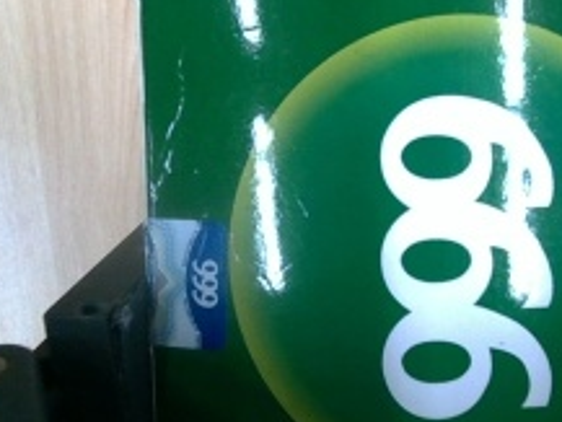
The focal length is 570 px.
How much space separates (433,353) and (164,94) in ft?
0.155

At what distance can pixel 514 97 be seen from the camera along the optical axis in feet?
0.217

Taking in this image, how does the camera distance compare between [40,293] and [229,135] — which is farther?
[40,293]

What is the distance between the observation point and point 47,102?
249mm

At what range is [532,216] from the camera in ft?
0.221

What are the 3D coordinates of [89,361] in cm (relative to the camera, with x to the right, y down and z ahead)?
(-2.2, 1.8, 7.1)

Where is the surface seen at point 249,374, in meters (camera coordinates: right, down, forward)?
(-0.004, 0.021, 0.075)

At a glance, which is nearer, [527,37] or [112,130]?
[527,37]

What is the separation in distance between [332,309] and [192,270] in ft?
0.060

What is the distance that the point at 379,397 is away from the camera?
2.85 inches

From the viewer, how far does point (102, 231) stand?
0.252 metres

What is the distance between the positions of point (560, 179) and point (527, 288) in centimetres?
1.5

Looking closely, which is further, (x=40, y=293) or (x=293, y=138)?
(x=40, y=293)

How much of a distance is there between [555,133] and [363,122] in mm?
24

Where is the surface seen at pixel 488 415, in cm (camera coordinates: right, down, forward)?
(2.7, 2.7, 7.1)

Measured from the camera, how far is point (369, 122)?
0.227 feet

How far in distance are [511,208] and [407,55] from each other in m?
0.023

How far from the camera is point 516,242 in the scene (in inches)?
2.68

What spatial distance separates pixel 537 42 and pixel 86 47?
0.715ft

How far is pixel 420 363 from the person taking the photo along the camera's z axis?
0.071 m

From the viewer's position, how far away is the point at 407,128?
0.224ft
